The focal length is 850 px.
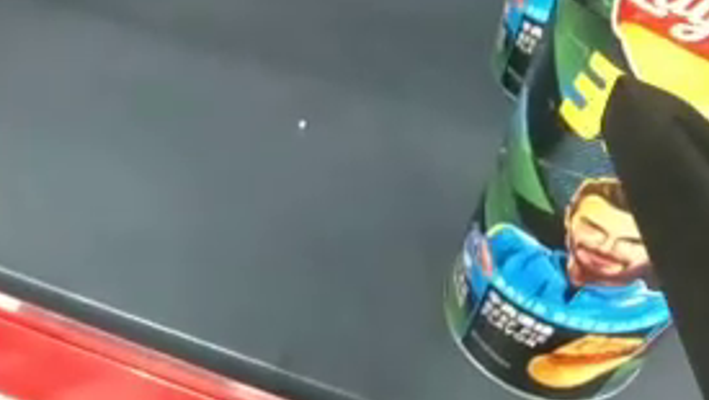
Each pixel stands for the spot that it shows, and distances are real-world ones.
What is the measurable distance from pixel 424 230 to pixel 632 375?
0.080m

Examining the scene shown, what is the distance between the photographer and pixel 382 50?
14.84 inches

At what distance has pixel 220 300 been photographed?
11.46 inches

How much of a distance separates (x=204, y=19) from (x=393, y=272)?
0.150 metres

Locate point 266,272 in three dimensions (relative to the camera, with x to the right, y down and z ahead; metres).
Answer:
(-0.032, 0.025, 0.301)

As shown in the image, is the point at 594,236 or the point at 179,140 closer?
the point at 594,236

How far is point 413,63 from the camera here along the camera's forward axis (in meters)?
0.373

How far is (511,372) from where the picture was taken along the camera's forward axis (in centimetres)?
27.9

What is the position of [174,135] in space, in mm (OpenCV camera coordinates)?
(-72, -25, 333)

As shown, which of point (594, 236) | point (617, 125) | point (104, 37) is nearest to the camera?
point (617, 125)

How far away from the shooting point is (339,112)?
35.1 cm

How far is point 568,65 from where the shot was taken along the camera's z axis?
191 mm

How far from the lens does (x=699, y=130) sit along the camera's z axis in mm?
116

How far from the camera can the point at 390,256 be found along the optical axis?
12.26 inches

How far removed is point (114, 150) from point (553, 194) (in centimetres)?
17.8

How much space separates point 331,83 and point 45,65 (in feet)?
0.403

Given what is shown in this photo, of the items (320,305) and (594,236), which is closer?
(594,236)

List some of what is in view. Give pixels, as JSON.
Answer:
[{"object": "green can", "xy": [679, 78]}]
